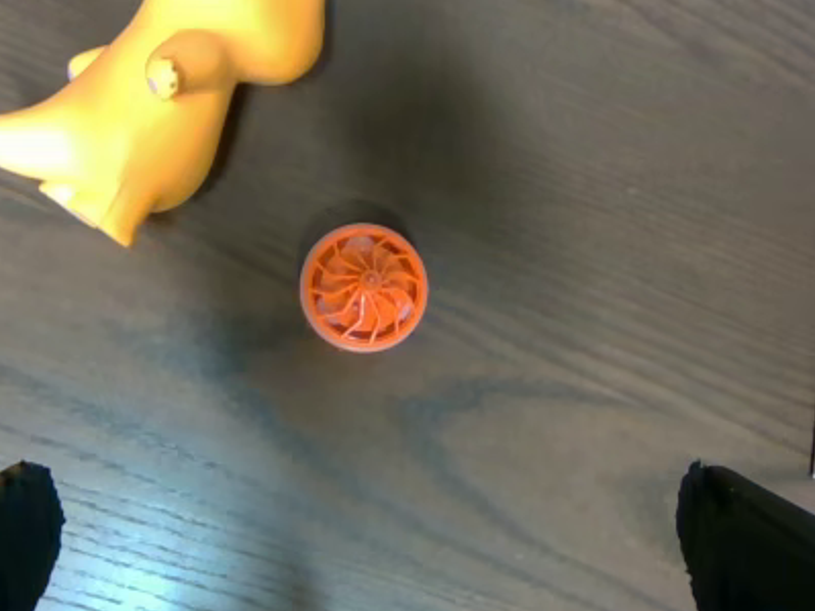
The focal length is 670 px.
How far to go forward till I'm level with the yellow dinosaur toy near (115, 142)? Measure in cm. 14.9 cm along the approach axis.
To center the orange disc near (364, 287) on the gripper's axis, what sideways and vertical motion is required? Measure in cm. Shift 0.1 cm to the right and 4.9 cm down.
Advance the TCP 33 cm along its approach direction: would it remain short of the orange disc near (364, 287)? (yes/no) no
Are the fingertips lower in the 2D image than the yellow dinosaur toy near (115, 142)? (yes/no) Yes.
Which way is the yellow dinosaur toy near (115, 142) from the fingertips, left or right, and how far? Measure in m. Estimate: 0.084 m to the left.
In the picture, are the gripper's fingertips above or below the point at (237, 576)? The gripper's fingertips appear above the point at (237, 576) in the picture.
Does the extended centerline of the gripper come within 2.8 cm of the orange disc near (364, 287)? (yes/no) no
